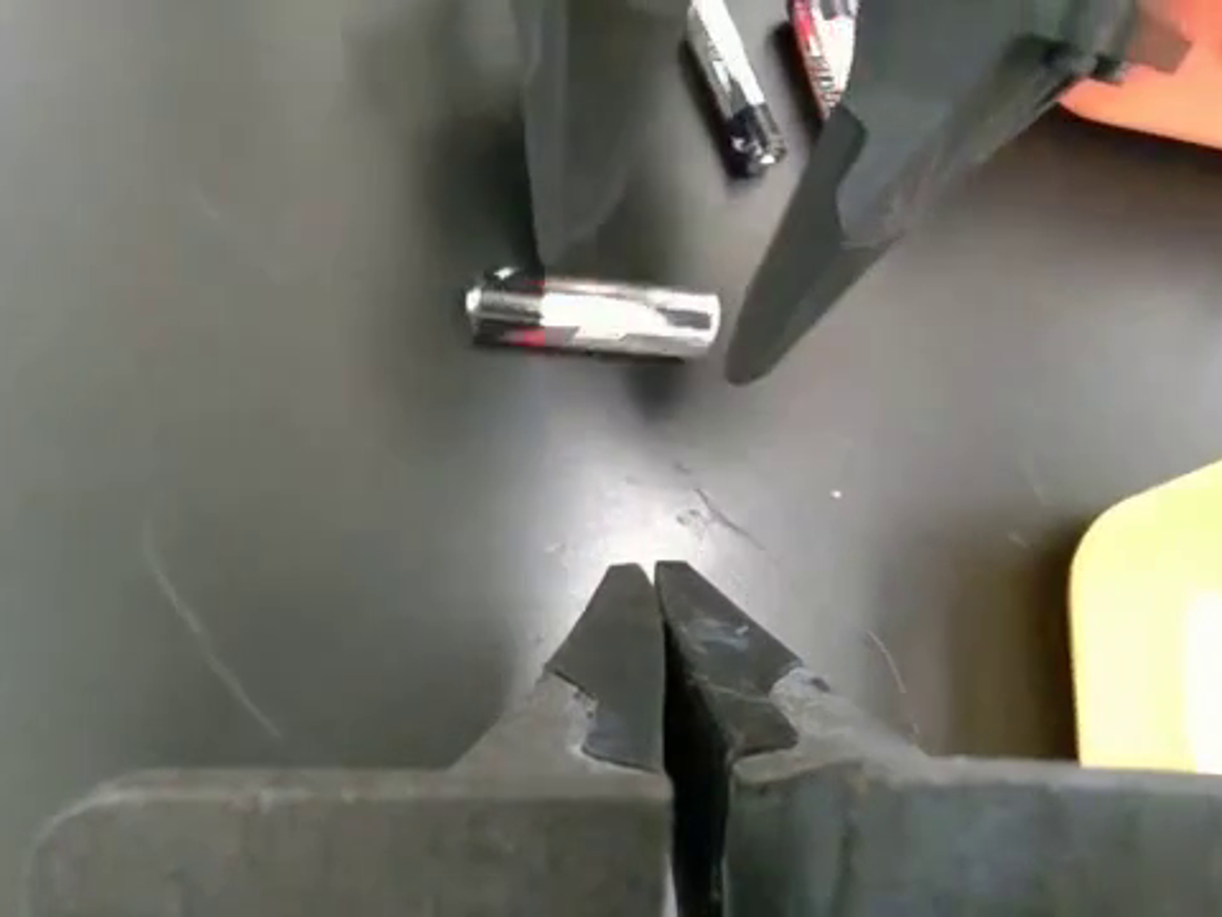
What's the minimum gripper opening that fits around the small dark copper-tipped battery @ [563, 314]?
approx. 1.4 cm

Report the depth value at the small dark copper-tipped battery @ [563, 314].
approx. 16.2 cm

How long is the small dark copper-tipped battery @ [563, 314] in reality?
approx. 5.1 cm

